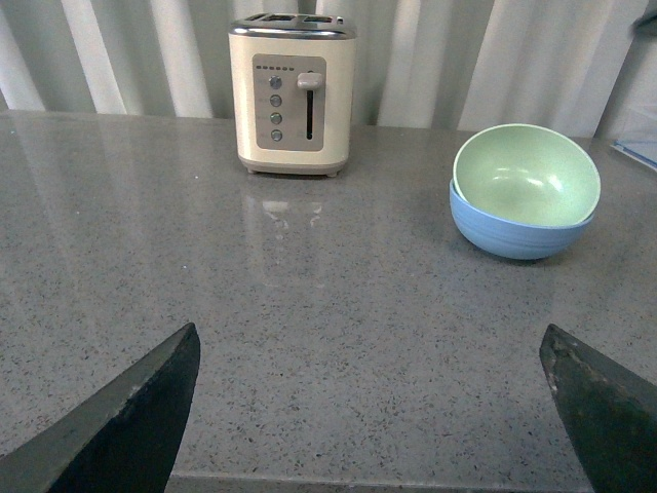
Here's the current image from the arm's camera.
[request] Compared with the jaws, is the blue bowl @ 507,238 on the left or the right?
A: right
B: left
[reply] A
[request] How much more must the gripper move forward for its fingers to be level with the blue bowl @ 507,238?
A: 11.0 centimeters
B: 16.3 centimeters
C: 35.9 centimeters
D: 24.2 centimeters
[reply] D
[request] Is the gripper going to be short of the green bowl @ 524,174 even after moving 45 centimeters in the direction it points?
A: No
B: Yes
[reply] A
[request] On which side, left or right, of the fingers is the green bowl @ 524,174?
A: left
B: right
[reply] B
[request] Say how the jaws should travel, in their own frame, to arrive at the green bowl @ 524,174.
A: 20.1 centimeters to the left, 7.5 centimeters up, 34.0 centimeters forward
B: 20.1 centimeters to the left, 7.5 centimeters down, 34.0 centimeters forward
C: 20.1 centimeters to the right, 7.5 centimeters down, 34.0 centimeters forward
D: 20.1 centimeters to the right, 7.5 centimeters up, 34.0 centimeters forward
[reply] C
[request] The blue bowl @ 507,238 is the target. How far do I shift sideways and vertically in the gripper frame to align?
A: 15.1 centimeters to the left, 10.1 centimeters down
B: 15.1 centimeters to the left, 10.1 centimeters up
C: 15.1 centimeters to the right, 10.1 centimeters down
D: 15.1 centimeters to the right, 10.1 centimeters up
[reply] C
